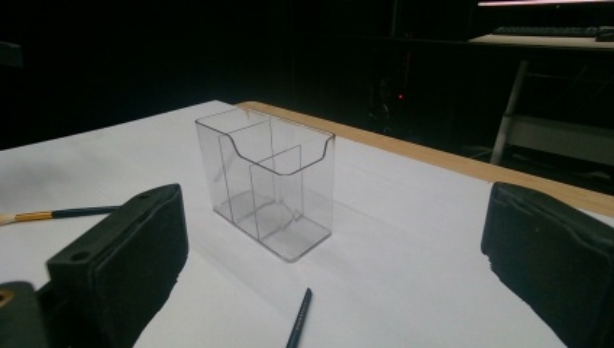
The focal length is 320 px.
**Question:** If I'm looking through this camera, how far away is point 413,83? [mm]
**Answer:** Somewhere near 1997 millimetres.

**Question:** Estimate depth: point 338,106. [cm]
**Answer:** It's 178.2 centimetres away.

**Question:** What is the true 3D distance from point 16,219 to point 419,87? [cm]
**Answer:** Around 199.4 centimetres, point to point.

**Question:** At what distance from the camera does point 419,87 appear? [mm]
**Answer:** That's 1950 millimetres.

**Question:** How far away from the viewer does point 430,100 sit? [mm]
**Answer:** 1819 millimetres.

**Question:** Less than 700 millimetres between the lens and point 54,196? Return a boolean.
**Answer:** true

